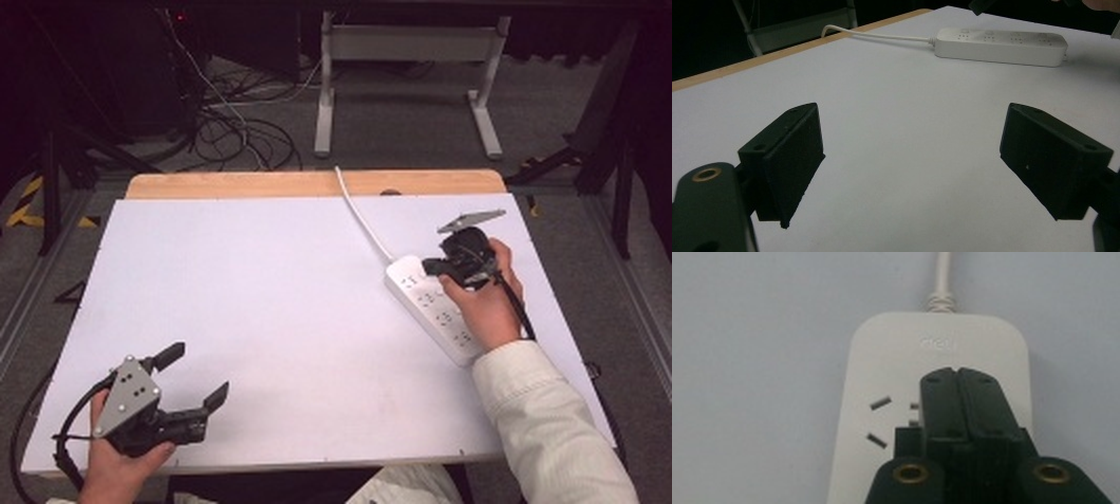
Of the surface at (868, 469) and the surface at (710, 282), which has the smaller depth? surface at (868, 469)
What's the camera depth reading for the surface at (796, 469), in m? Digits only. 0.173
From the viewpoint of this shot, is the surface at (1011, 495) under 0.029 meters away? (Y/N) N
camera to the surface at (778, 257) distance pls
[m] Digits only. 0.220
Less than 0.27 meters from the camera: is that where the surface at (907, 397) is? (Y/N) Y
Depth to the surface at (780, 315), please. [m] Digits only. 0.205
